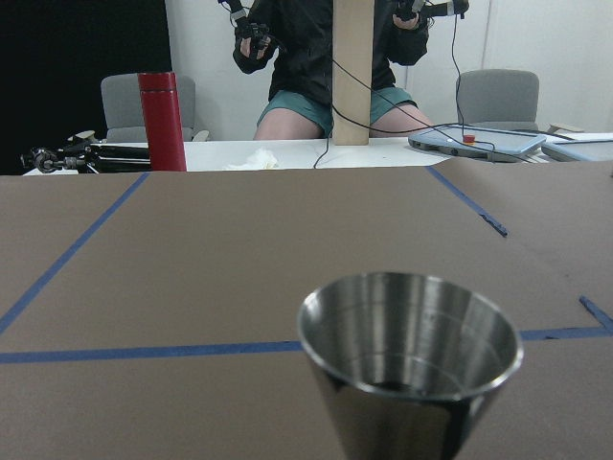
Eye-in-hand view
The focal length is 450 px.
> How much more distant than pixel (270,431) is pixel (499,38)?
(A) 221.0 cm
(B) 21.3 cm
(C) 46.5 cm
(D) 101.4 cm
A
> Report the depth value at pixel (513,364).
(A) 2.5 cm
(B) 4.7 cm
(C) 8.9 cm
C
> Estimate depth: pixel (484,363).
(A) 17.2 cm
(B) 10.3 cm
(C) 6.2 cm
B
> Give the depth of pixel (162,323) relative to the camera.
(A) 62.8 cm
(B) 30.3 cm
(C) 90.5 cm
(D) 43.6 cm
B
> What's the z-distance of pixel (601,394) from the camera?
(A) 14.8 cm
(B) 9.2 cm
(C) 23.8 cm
C
